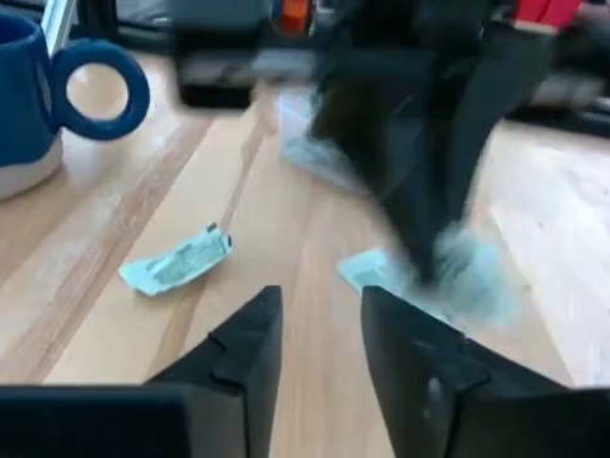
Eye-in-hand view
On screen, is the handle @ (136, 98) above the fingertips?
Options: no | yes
yes
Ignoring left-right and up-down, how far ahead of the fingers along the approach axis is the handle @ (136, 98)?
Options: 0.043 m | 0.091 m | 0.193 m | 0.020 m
0.193 m
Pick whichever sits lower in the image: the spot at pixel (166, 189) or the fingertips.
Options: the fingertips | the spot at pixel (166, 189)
the fingertips
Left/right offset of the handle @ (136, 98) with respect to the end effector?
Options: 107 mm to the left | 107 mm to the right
107 mm to the left
